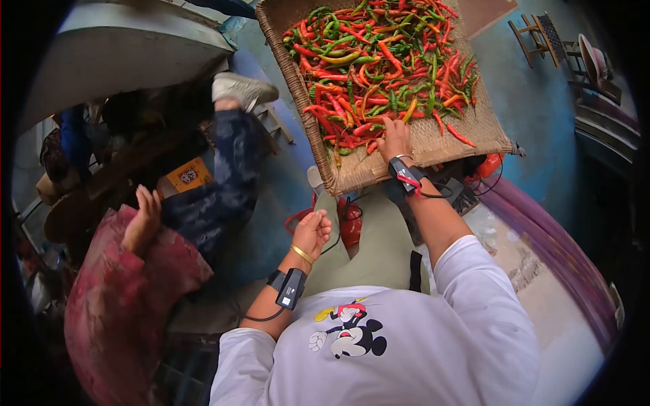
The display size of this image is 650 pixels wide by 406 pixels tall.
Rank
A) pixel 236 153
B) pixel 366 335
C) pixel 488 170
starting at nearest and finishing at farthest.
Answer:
pixel 366 335, pixel 236 153, pixel 488 170

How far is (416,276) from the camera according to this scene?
1.353 ft

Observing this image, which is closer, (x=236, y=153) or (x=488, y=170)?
(x=236, y=153)

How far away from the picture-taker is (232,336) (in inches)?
10.20

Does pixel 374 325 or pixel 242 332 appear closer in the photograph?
pixel 374 325

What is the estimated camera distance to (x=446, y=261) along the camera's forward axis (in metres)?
0.25

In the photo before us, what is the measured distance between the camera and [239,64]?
2.560 feet

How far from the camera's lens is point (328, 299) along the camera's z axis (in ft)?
1.28

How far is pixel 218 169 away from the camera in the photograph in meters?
0.53

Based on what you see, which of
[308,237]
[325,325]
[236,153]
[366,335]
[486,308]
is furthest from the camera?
[236,153]

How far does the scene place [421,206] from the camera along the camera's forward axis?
328 millimetres

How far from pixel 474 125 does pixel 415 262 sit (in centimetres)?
46.6

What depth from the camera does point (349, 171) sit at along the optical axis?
56.0cm

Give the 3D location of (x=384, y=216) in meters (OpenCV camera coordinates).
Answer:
(0.176, 0.064, 0.658)

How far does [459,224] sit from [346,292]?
0.25 meters

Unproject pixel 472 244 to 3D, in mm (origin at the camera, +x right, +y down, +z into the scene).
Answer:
(205, 67, 242)

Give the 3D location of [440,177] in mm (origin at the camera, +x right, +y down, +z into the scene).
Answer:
(413, -76, 701)

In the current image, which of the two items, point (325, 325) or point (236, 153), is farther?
point (236, 153)

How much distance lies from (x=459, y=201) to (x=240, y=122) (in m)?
0.85

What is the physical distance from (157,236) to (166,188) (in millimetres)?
762

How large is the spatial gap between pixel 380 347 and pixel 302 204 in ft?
3.12

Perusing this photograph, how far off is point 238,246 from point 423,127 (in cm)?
118.8

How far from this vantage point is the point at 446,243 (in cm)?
28.5
